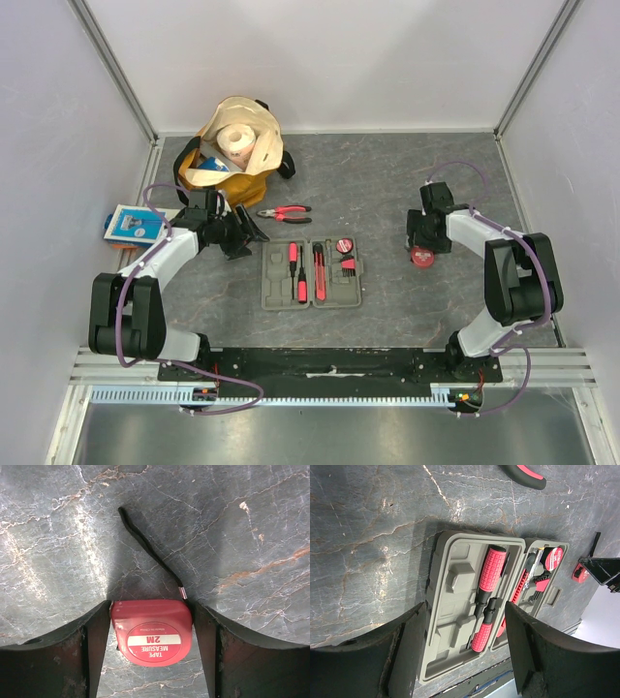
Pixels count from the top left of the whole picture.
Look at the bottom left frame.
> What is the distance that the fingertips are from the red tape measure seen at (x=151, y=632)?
About 0.9 in.
